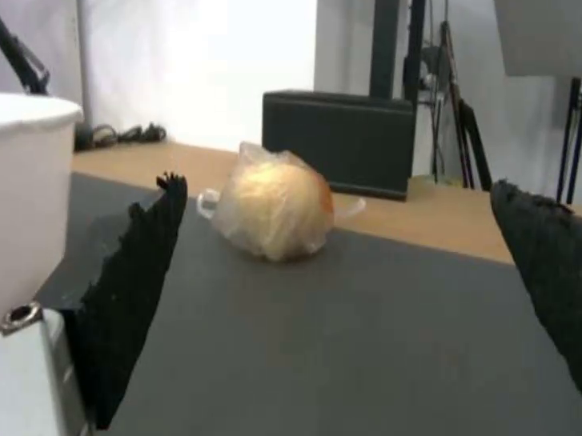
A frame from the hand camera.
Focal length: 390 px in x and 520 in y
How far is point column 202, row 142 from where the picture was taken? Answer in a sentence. Point column 202, row 142 appears at a camera distance of 78.6 centimeters.
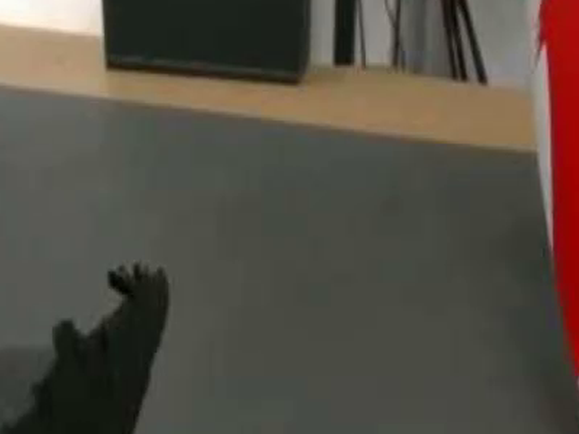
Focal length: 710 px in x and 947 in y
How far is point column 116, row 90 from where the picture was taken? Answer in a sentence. Point column 116, row 90 appears at a camera distance of 71.5 centimeters.
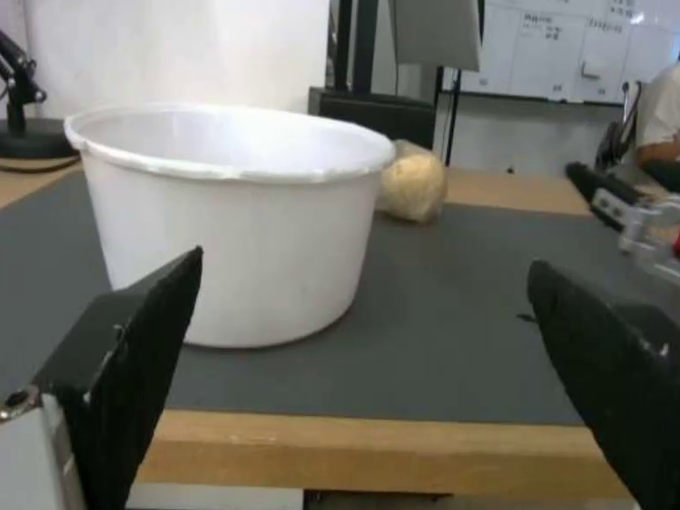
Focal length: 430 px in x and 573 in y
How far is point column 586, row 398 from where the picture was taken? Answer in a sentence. Point column 586, row 398 appears at a camera distance of 9.8 centimeters.
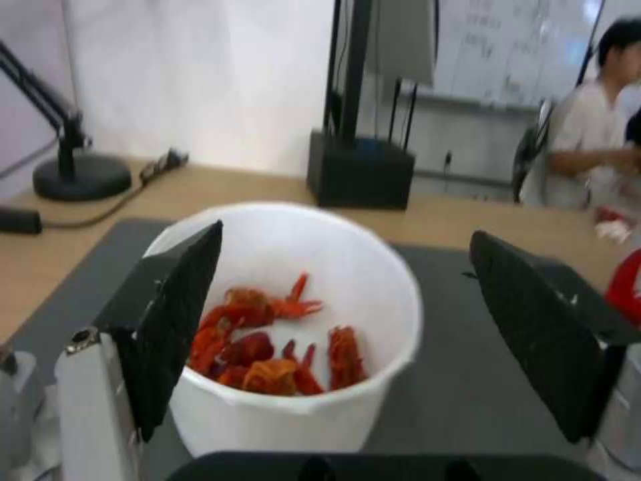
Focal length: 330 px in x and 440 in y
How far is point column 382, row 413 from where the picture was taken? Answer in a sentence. Point column 382, row 413 appears at a camera distance of 30.6 centimeters.
